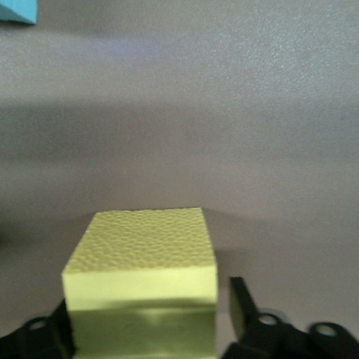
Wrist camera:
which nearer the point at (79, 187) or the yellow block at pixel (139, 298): The yellow block at pixel (139, 298)
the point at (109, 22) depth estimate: 14 centimeters
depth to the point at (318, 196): 17 centimeters
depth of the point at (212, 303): 11 centimeters
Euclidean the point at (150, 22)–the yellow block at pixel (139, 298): 12 centimeters
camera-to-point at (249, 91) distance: 15 centimeters
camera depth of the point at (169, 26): 14 centimeters
